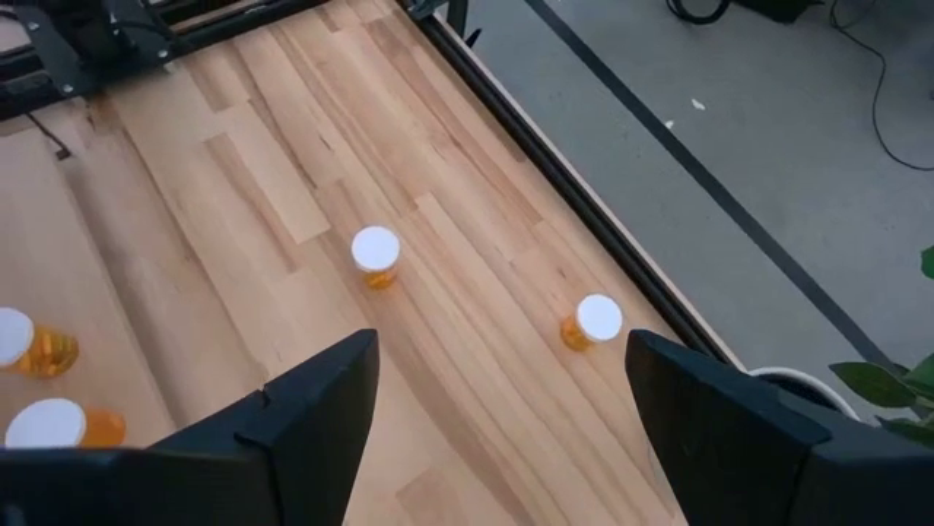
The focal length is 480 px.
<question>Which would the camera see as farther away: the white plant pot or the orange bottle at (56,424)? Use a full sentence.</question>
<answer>Between the orange bottle at (56,424) and the white plant pot, the one that lies farther from the camera is the white plant pot.</answer>
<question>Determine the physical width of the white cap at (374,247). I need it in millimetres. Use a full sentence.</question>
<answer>Width-wise, the white cap at (374,247) comes in at 44mm.</answer>
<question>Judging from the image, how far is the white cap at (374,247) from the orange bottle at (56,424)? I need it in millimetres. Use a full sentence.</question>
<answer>Measured in 3D, the distance from the white cap at (374,247) to the orange bottle at (56,424) is 269mm.</answer>
